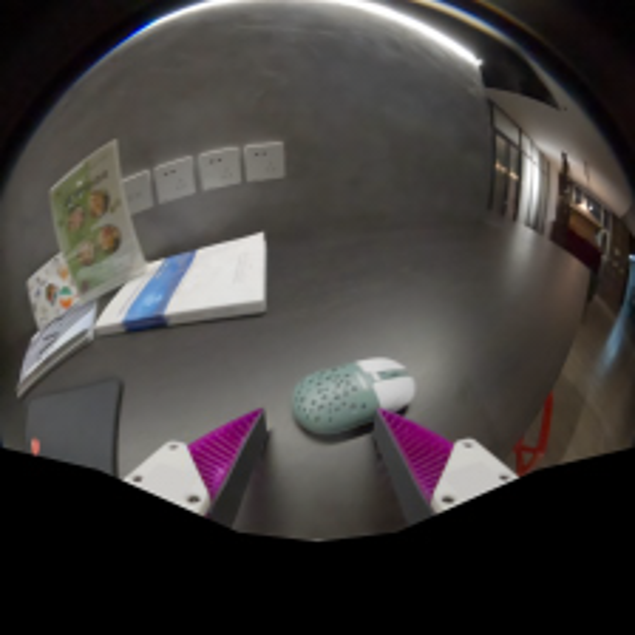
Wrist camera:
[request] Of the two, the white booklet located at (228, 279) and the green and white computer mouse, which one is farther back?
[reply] white booklet
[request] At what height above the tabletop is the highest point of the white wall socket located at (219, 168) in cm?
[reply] 23.5
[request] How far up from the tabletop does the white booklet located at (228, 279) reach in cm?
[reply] 3.8
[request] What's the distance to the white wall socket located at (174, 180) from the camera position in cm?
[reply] 39.8
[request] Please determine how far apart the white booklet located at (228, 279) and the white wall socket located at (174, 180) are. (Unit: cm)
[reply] 29.0
